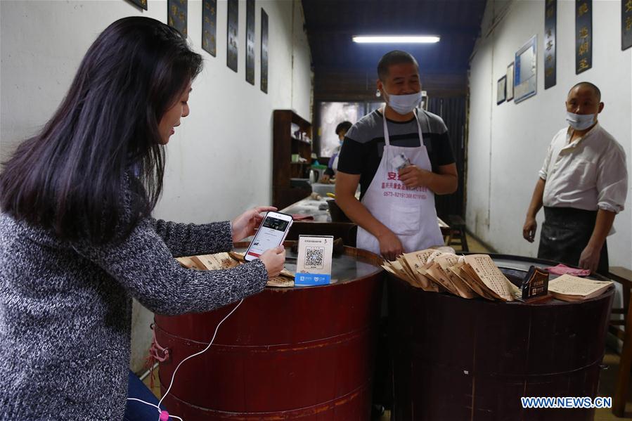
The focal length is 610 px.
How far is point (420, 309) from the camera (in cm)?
181.1
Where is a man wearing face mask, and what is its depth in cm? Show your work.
Pixel: (396, 166)
Edge pixels: (391, 258), (402, 52)
Apparent size = sqrt((402 - 391)^2 + (258 - 52)^2) = 206 px
True size: about 79.6 cm
Depth = focal length * true size / apparent size = 610 * 79.6 / 206 = 235.7 cm
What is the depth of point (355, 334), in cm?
181.8
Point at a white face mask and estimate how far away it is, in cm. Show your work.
Pixel: (403, 102)
Edge pixels: (388, 104), (420, 100)
Apparent size = sqrt((420 - 388)^2 + (104 - 100)^2) = 32 px
True size: about 12.3 cm
Depth = focal length * true size / apparent size = 610 * 12.3 / 32 = 234.5 cm
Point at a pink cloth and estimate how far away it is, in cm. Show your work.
Pixel: (567, 270)
Edge pixels: (544, 268), (590, 273)
Apparent size = sqrt((590 - 544)^2 + (273 - 268)^2) = 46 px
True size: about 15.4 cm
Depth = focal length * true size / apparent size = 610 * 15.4 / 46 = 204.2 cm
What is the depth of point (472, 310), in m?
1.705
